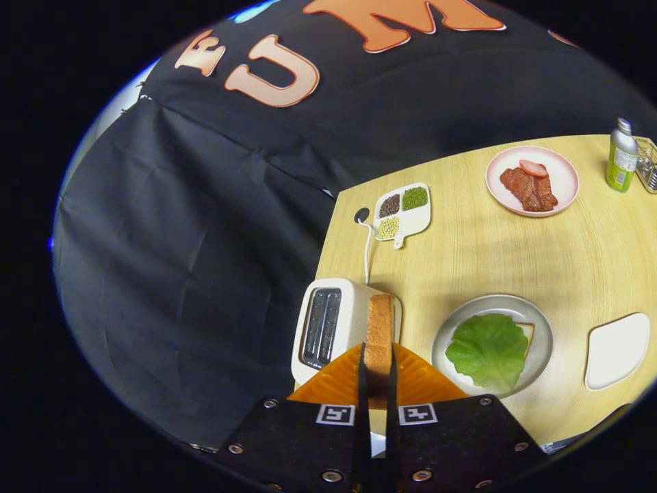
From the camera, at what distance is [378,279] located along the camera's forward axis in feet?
1.641

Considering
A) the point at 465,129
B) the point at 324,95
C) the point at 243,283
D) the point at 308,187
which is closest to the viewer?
the point at 465,129

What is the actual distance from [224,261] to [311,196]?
1.704 feet

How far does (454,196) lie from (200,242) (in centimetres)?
91.1

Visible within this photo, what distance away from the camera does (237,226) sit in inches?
36.50

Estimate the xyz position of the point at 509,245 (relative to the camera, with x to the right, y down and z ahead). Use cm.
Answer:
(31.3, -0.6, 30.0)

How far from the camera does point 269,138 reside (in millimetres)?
808

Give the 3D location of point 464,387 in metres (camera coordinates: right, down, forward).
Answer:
(0.202, 0.265, 0.242)

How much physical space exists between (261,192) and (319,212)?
0.307m

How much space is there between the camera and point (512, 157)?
33.7cm

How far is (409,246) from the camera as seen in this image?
1.560ft

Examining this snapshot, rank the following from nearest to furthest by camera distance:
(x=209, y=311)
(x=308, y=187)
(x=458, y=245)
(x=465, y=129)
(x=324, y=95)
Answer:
(x=458, y=245)
(x=465, y=129)
(x=324, y=95)
(x=209, y=311)
(x=308, y=187)

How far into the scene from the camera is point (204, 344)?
0.724m

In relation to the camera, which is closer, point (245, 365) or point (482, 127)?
point (482, 127)

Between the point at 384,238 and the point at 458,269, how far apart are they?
20.3 centimetres

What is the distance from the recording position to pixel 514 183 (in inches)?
12.08

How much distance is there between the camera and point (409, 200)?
515mm

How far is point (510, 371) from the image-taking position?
190mm

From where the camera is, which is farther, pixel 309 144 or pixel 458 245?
pixel 309 144

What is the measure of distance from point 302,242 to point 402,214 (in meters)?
0.629

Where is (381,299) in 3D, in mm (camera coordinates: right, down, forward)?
(34, 40, 140)

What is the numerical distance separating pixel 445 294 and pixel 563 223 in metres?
0.279

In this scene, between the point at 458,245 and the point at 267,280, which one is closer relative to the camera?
the point at 458,245
